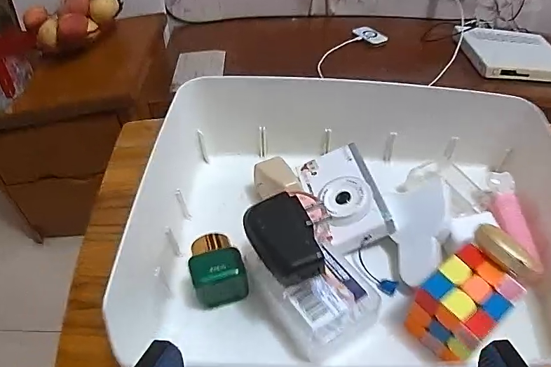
> To end up at the black charger, should the white router be nudged left or right?
Left
> Can you tell whether the colour cube @ (459, 302) is farther from the camera or closer to it than the low wooden sideboard @ (79, 92)?
Closer
> The white bin @ (360, 87) is the goal: which vertical direction on screen gets the black charger there?
Up
> depth check: moving the colour cube @ (459, 302) to the fruit bowl @ (73, 25), does it go closer to the camera or farther from it?
Farther
